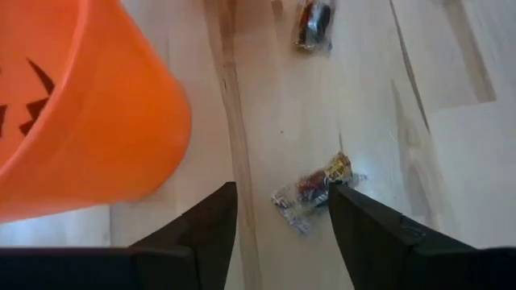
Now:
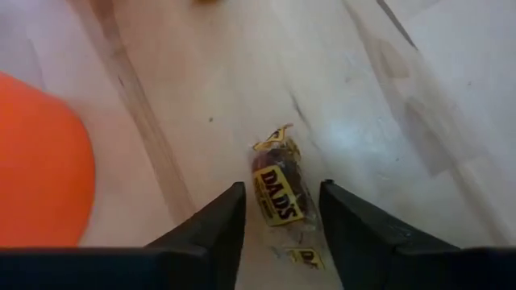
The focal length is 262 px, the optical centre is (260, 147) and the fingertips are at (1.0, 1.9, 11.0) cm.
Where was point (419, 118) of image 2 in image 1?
[416, 175]
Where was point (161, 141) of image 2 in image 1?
[242, 134]
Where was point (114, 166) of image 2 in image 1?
[204, 139]
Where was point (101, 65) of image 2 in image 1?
[214, 69]
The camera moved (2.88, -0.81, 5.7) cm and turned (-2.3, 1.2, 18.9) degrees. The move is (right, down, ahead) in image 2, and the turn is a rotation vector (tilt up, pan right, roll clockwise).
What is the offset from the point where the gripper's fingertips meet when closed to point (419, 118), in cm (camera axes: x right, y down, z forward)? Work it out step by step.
Match in image 1: (416, 175)
Lens distortion: small, but the shift is too small to rely on once the turn is undone
Depth by eye ≈ 10.7 cm
Right of the camera = (x - centre x) * depth / focal length = (419 - 260) * 10.7 / 262 = 6.5 cm
Down from the camera = (y - centre y) * depth / focal length = (118 - 147) * 10.7 / 262 = -1.2 cm
From the fingertips = (right, down, depth) - fingertips = (6.5, -1.2, 10.7) - (1.0, 1.9, 11.0) = (5.5, -3.1, -0.3) cm
Would closing now pinch that exact spot? no
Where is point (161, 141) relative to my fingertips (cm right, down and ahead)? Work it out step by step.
Match in image 1: (242, 134)
Lens distortion: small
Corrected for the turn = (242, 134) rotated by (2.3, -1.2, -18.9) degrees = (232, 131)
Parallax in x = 232 - 161 = 71 px
Pixels from centre = 232 - 260 = -28 px
Depth = (focal length * move right - pixels from centre * move ahead) / parallax = (262 * 2.88 - (-28) * 5.7) / 71 = (754.56 - (-159.6)) / 71 = 914.16 / 71 = 12.9 cm
Right of the camera = (x - centre x) * depth / focal length = (161 - 260) * 12.9 / 262 = -4.9 cm
Down from the camera = (y - centre y) * depth / focal length = (141 - 147) * 12.9 / 262 = -0.3 cm
From the fingertips = (right, down, depth) - fingertips = (-4.9, -0.3, 12.9) - (1.0, 1.9, 11.0) = (-5.9, -2.2, 1.9) cm
Would closing now pinch that exact spot? no
